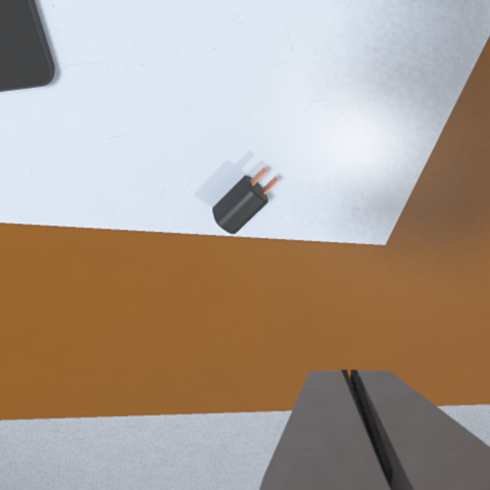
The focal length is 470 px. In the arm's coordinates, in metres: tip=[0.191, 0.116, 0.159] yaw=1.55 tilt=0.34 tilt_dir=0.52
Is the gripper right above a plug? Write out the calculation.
Plug: pixel (242, 202)
Going straight down, the gripper lands at: (210, 49)
Error right in the image: about 0.016 m
Error up in the image: about -0.102 m
Image right, in the arm's axes = (cos(yaw), sin(yaw)) = (cos(1.55), sin(1.55)) = (0.021, 1.000)
Image up, in the arm's axes = (-sin(yaw), cos(yaw)) = (-1.000, 0.021)
Move = error right * image right + error up * image up = 0.016 * (0.021, 1.000) + (-0.102) * (-1.000, 0.021) = (0.102, 0.014) m
Target = tip + move = (0.191, 0.116) + (0.102, 0.014) = (0.293, 0.130) m
Distance to move = sqrt(0.102^2 + 0.014^2) = 0.103 m
Lined up (within 0.02 m)? 0.103 >= 0.02, so no
